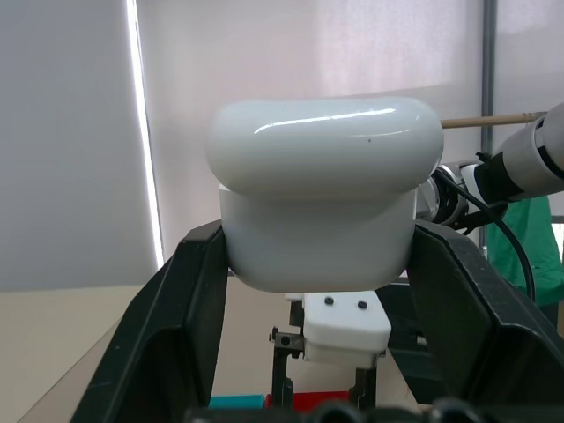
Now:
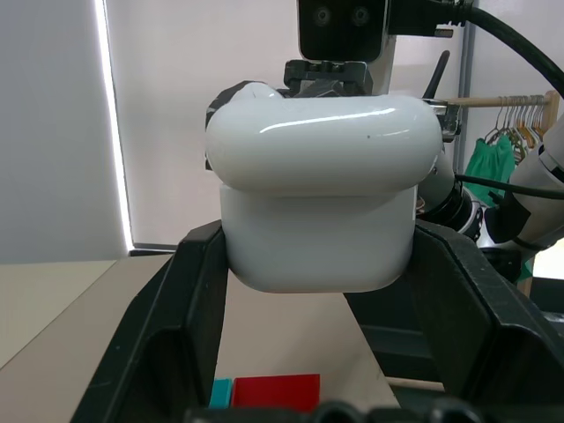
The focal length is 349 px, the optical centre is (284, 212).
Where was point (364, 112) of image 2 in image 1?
on the gripper
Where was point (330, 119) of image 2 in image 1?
moved
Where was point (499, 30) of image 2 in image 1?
moved
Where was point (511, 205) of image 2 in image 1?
moved
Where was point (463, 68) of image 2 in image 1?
[485, 87]
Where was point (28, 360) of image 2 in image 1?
[73, 376]
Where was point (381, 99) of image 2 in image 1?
on the gripper
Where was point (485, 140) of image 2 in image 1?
hidden
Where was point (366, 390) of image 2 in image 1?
hidden
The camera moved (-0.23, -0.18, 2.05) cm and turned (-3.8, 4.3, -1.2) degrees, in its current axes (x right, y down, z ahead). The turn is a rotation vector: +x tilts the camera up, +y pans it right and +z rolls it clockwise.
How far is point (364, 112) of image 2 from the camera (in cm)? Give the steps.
Same point in image 1: it moves with the camera, so can't triangulate
Depth: about 7.0 cm
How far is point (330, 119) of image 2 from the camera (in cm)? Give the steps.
Same point in image 1: it moved, so can't triangulate
Depth: about 7.0 cm
